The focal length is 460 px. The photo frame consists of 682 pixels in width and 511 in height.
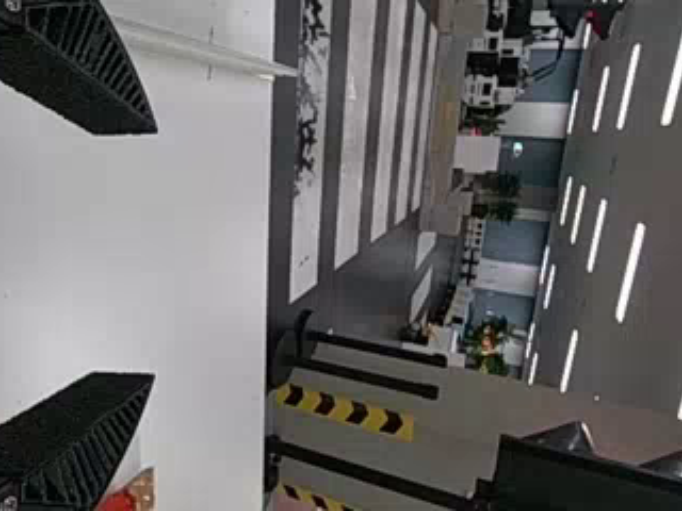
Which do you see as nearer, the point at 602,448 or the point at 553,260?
the point at 602,448

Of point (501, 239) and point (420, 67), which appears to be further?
point (501, 239)

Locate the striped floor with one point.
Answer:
(356, 118)

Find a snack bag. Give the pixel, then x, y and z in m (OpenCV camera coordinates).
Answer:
[143, 490], at (-0.181, 0.217, 0.415)

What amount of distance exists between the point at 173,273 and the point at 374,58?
11.111 feet

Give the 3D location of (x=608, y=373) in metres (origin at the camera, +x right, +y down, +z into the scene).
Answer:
(3.385, 1.503, 5.986)

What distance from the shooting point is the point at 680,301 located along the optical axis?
4.221m

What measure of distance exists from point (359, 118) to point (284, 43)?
128.2 cm

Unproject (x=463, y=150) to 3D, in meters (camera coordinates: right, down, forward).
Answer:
(2.180, -1.889, 8.348)

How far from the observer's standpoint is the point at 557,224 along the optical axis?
1266.7 cm

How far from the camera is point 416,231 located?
6.507m

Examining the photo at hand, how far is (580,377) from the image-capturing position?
7.375m

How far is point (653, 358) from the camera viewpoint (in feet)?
15.163

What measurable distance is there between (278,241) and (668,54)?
232.53 inches

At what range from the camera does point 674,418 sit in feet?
8.748

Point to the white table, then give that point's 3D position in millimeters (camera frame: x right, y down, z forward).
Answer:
[82,245], at (-205, -8, 355)

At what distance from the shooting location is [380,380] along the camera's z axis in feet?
7.895

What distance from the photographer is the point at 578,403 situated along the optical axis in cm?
276.1

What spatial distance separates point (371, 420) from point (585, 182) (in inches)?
355.14

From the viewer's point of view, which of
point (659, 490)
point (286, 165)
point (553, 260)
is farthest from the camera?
point (553, 260)
